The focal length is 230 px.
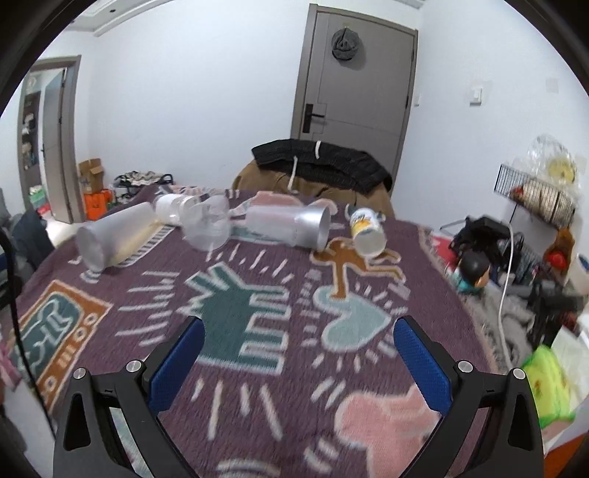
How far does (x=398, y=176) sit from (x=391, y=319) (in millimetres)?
1638

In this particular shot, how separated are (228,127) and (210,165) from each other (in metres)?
0.358

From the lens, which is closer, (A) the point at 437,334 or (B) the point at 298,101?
(A) the point at 437,334

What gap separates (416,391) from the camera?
18.8cm

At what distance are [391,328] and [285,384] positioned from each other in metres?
0.158

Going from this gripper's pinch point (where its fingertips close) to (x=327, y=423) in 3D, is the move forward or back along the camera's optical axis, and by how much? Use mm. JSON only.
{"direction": "forward", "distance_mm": 33}

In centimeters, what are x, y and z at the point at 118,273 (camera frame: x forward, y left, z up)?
(28.5, 29.4, -3.3)

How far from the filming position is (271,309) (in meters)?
0.282

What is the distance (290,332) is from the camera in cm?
25.4

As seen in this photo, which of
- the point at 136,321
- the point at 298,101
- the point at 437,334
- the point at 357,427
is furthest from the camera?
the point at 298,101

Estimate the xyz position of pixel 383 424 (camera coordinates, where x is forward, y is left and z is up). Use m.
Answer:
(0.159, -0.082, -0.164)

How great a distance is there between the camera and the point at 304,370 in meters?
0.212

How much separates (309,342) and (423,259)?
335mm

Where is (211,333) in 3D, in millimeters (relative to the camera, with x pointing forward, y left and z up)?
(235, 99, -93)

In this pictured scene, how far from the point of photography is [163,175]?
62.67 inches

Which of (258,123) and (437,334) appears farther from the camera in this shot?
(258,123)

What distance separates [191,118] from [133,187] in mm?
783

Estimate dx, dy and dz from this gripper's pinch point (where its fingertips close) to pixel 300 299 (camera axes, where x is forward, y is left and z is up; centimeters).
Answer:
(17.4, -0.3, -2.8)

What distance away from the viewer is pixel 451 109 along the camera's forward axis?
2.760 feet

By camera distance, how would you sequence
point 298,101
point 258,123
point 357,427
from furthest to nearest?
1. point 258,123
2. point 298,101
3. point 357,427

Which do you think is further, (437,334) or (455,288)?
(455,288)

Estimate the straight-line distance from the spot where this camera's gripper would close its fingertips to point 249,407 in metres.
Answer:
0.122

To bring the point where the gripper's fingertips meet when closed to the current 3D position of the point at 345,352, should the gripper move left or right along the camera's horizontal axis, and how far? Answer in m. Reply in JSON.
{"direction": "right", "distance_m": 0.053}

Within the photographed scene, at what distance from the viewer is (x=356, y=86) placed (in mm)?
1312

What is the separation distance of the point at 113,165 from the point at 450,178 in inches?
111.84

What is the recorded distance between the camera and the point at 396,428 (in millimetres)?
154

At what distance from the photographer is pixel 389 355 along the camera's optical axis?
234mm
